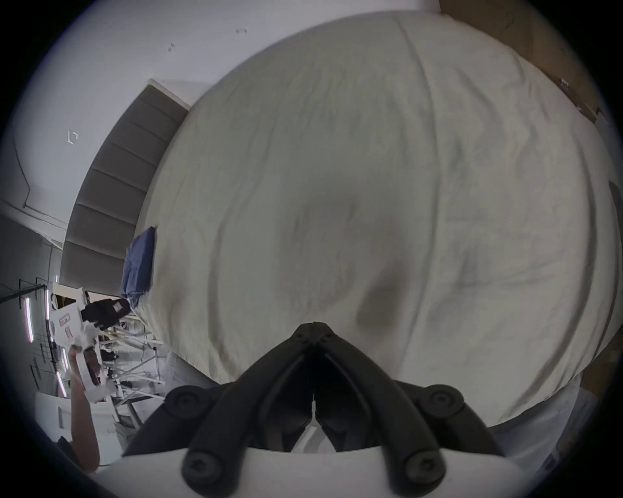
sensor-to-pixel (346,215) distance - 15.2 centimetres.
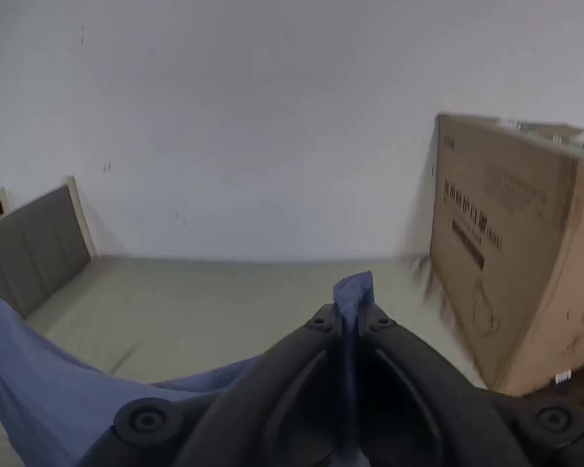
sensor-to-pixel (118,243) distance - 118.0 centimetres.
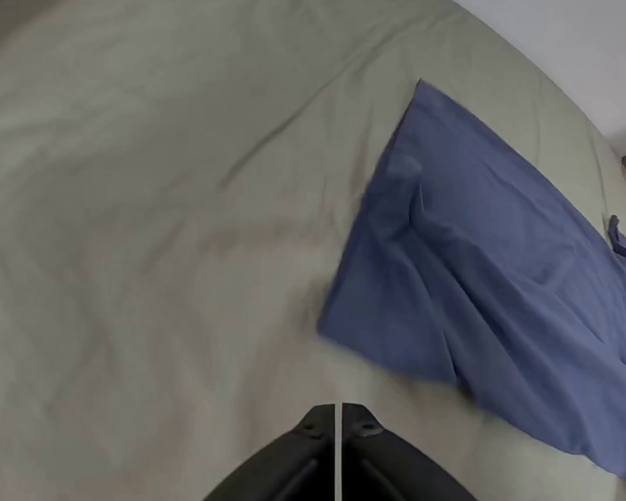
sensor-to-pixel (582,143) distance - 59.0 centimetres.
